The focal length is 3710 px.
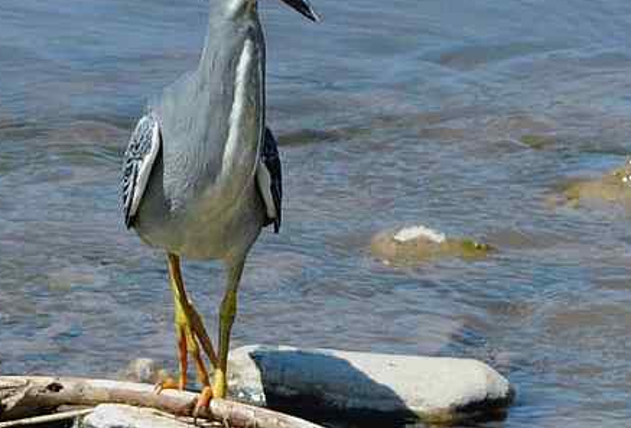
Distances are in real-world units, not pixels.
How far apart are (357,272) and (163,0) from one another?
8.17 metres

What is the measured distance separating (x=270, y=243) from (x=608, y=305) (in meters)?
1.94

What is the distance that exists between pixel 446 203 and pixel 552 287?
2160 millimetres

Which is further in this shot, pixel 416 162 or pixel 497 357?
pixel 416 162

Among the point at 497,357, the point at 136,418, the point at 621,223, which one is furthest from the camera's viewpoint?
the point at 621,223

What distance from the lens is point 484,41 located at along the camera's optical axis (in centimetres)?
2301

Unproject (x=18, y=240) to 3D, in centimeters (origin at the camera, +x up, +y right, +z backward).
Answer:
(-12, -128, -1601)

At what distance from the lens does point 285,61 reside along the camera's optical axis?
22.1 m

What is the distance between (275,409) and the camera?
12818mm

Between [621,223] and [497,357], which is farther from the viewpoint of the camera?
[621,223]

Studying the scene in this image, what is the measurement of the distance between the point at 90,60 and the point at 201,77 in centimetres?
991

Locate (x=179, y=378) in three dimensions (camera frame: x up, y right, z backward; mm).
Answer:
(-574, -475, -12981)

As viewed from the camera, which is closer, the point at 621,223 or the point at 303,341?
the point at 303,341

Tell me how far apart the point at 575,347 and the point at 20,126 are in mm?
5754

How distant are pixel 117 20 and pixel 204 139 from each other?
1132cm

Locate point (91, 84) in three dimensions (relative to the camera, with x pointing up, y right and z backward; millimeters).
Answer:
(726, -1258, -20836)

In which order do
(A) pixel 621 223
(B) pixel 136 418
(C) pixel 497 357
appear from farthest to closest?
(A) pixel 621 223, (C) pixel 497 357, (B) pixel 136 418

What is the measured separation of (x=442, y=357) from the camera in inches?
533

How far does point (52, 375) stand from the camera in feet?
43.4

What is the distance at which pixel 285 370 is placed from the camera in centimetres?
1288

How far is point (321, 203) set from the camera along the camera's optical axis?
1763cm

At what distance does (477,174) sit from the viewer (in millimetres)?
18579

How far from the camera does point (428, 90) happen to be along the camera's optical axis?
21.2 m
